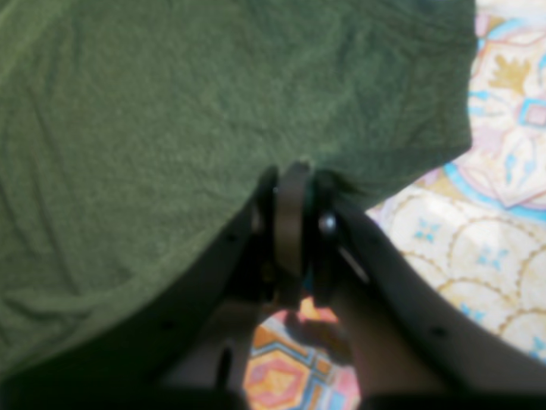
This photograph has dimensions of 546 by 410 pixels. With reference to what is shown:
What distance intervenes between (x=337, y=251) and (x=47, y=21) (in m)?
0.33

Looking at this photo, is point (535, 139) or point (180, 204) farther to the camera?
point (180, 204)

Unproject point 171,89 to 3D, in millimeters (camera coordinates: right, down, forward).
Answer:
(-66, -76, 221)

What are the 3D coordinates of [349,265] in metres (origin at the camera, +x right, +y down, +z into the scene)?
(0.019, 0.015, 0.078)

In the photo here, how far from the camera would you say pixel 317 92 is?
179mm

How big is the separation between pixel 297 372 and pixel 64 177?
0.705ft

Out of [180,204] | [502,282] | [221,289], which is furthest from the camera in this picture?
[180,204]

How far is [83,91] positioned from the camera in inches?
10.06

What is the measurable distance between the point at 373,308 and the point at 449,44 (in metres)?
0.14

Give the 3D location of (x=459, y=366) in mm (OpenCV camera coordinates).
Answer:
(29, 25, 48)

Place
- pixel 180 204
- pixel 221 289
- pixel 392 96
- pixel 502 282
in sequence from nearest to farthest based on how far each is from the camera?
pixel 221 289
pixel 502 282
pixel 392 96
pixel 180 204

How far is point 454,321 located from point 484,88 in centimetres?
13.0

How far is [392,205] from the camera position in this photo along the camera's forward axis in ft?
0.50

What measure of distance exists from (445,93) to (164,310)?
0.15 m

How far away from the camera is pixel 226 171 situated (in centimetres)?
19.8

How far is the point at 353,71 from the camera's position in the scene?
172 mm

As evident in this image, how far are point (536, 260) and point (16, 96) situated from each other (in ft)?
1.24

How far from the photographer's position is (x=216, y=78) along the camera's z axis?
20.8 centimetres

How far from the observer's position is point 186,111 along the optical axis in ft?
0.70

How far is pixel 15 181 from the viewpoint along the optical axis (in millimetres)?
274

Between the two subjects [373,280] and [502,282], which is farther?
[502,282]

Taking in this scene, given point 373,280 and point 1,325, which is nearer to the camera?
point 373,280

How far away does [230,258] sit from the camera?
0.258 feet
